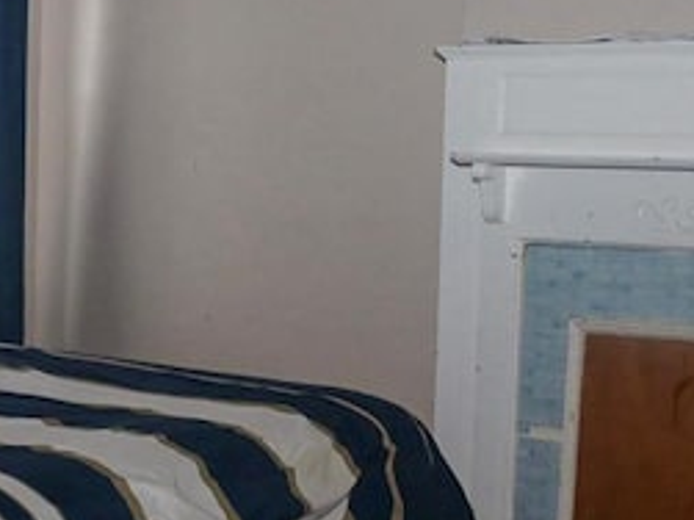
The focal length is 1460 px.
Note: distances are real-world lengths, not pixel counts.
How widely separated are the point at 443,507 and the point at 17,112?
2353mm

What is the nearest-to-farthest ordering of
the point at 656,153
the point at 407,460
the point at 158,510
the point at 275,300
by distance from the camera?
1. the point at 158,510
2. the point at 407,460
3. the point at 656,153
4. the point at 275,300

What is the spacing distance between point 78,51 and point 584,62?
6.07ft

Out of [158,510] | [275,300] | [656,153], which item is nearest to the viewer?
[158,510]

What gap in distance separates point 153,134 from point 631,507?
1951 mm

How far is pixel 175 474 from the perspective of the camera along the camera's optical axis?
251 cm

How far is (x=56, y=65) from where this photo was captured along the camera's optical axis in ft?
16.4

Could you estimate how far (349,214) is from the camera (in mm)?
4411

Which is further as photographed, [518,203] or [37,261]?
[37,261]

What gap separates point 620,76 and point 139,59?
1.68m

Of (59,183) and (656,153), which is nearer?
(656,153)

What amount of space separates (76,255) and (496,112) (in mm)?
1676

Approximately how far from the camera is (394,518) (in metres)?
3.00

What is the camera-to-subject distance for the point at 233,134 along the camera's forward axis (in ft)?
15.1

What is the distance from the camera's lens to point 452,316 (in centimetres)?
414

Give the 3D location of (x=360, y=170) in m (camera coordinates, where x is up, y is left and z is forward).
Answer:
(0.27, -0.04, 4.38)

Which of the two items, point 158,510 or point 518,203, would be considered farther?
point 518,203

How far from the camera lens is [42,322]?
5.05m

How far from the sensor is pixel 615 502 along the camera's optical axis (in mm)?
3926

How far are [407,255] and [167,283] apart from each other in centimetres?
91

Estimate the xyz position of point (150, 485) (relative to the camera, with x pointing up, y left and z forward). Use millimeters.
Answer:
(-378, 329, 2432)

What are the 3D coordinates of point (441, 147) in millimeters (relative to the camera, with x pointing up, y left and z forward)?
(320, -266, 4240)

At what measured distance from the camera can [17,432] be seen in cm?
262
